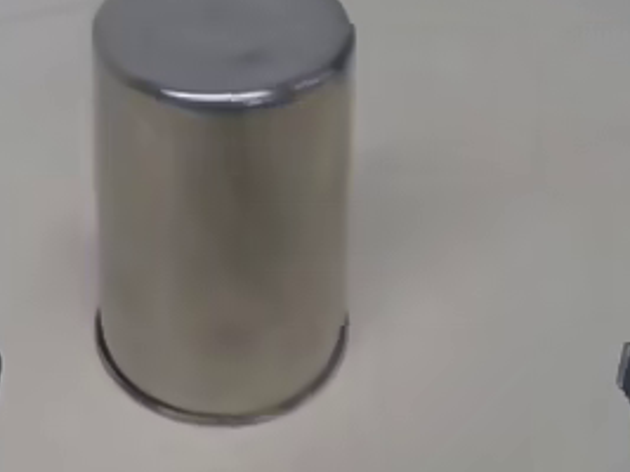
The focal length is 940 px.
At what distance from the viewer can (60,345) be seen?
0.693ft

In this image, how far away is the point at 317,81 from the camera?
0.166 meters

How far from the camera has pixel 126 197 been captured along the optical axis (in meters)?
0.179

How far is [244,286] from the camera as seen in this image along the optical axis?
0.608 ft

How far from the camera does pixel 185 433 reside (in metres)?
0.197

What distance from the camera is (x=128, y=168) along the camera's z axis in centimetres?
17.4

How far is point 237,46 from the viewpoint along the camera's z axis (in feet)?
0.549

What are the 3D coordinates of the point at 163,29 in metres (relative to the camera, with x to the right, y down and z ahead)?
(-0.028, -0.037, 0.170)

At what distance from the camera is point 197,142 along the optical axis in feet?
0.539

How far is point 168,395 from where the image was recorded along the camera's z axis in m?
0.200

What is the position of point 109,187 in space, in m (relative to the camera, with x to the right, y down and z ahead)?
(-0.041, -0.010, 0.182)

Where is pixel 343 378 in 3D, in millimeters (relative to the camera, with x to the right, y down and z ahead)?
(6, 32, 209)

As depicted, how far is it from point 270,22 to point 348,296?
0.255 ft
